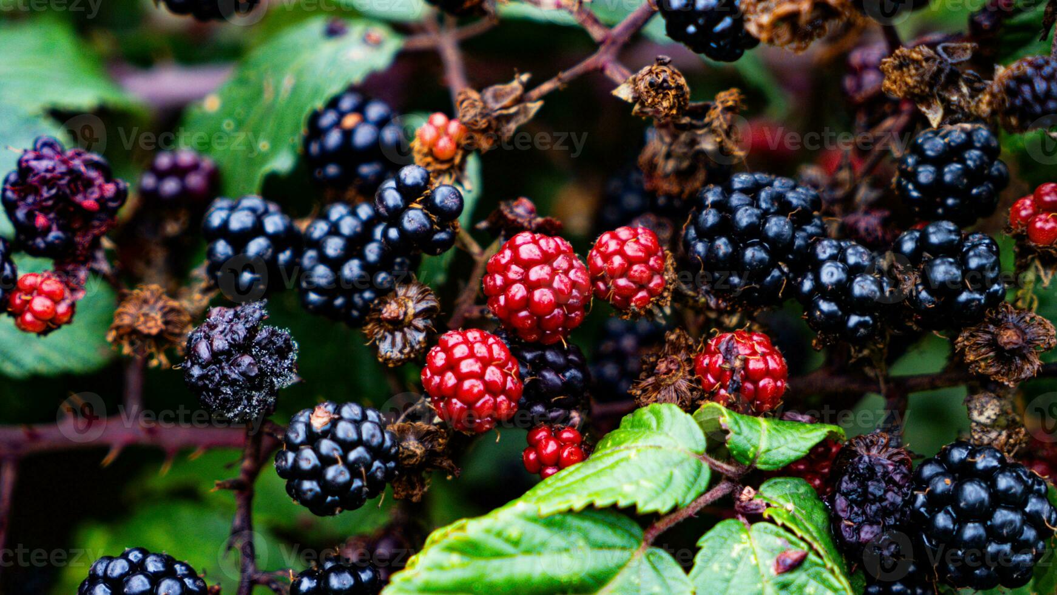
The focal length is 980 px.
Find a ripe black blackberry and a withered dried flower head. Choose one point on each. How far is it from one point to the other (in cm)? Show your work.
Ripe black blackberry: pixel (752, 237), depth ≈ 13.6 cm
Withered dried flower head: pixel (937, 81), depth ≈ 14.3 cm
Offset across the image ≈ 3.7 cm
Depth offset = 14.3 − 13.6 = 0.7 cm
Distance = √(offset across the image² + depth offset²) = √(3.7² + 0.7²) = 3.8 cm
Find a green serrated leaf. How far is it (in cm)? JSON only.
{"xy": [282, 98], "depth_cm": 18.0}
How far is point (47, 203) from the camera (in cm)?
15.0
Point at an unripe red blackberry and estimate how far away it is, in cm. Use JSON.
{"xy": [537, 288], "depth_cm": 13.4}
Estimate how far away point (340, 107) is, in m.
0.17
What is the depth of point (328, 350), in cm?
18.3
